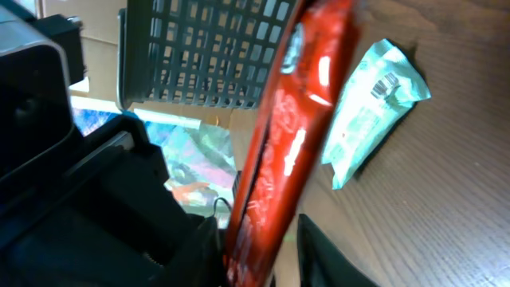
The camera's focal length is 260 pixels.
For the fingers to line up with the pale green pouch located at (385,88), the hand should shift 0.109 meters right.
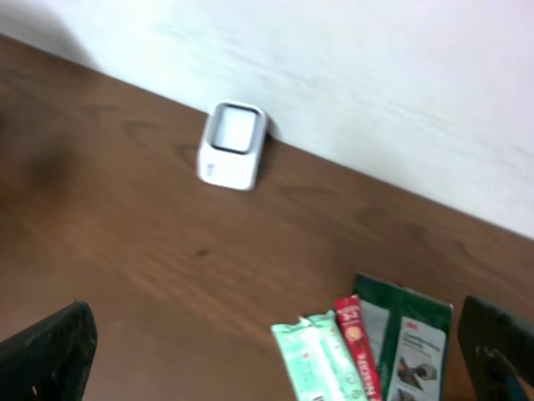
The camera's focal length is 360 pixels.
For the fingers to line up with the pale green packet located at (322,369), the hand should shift 0.060 meters right.
